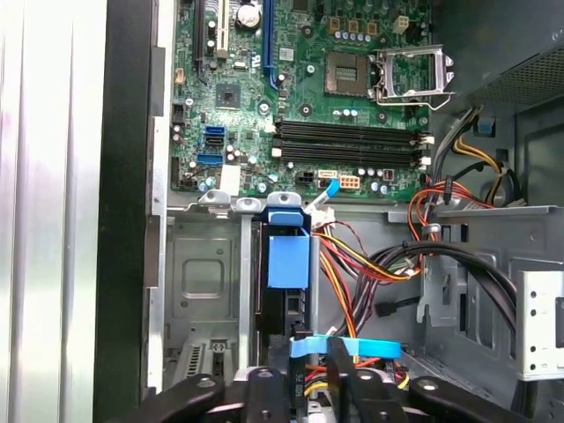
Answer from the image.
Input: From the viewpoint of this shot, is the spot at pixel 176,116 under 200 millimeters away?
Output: no
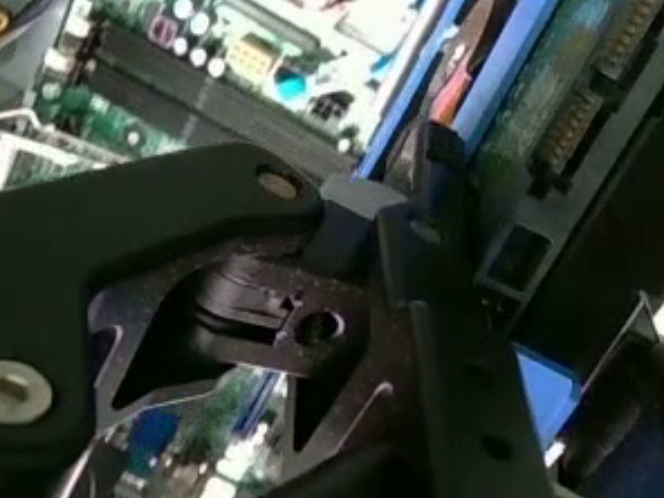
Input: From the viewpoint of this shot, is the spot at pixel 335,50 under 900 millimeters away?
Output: yes
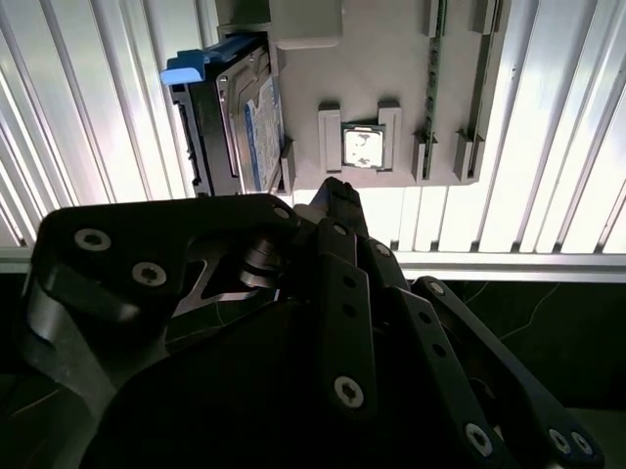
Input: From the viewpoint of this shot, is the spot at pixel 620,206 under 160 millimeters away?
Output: no
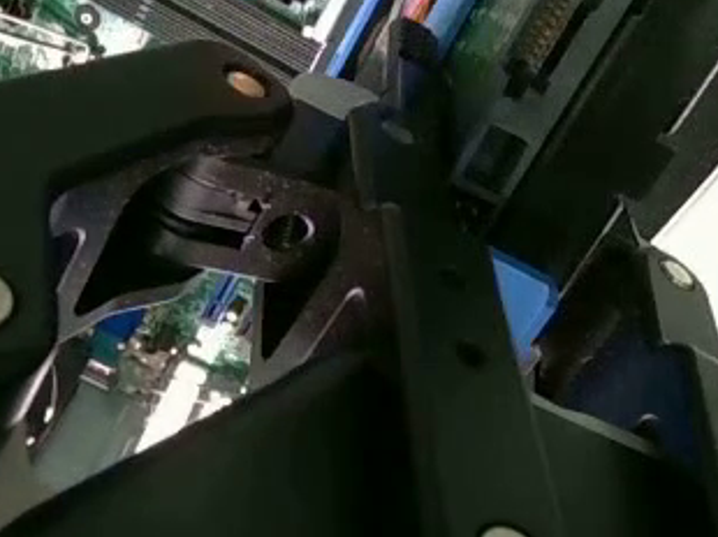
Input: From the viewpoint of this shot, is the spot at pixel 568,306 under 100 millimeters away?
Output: no
